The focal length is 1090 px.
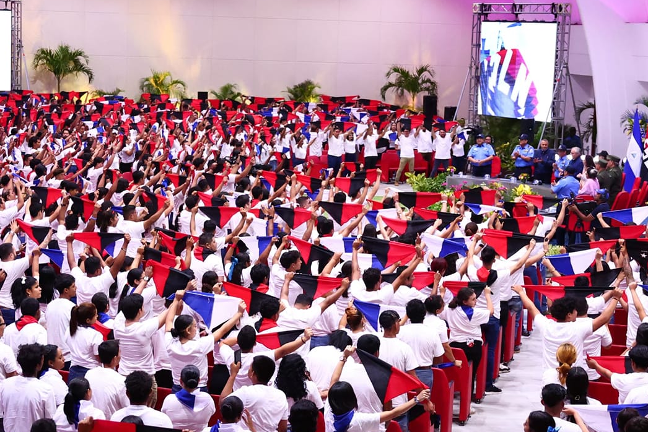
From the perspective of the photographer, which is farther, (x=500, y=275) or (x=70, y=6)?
(x=70, y=6)

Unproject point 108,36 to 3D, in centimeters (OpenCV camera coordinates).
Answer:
(-688, -573, 3482)

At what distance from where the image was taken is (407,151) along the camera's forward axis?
25.3 meters

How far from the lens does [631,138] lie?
20078 millimetres

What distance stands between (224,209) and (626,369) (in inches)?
236

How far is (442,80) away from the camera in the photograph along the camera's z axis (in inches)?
1431

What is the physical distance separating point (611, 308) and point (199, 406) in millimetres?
4007

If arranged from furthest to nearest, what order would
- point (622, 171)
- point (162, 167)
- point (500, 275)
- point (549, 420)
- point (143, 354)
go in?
point (622, 171) → point (162, 167) → point (500, 275) → point (143, 354) → point (549, 420)

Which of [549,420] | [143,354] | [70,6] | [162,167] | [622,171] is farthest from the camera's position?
[70,6]

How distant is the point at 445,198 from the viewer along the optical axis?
61.1ft

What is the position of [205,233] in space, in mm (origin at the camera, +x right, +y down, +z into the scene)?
(-1233, 184, 11368)

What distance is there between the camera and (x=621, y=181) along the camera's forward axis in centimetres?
2084

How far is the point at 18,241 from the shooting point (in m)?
12.6

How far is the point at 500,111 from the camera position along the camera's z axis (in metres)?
28.3

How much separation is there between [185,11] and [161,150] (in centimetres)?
1432

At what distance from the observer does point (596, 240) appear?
1320 cm

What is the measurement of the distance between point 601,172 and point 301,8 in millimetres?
17014

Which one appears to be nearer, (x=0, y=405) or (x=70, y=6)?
(x=0, y=405)

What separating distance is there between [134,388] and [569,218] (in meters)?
12.1

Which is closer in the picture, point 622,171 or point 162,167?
point 162,167

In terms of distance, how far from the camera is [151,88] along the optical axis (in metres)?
34.4

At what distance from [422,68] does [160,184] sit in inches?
777

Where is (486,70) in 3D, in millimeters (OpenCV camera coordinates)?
(4246, -3816, 28985)
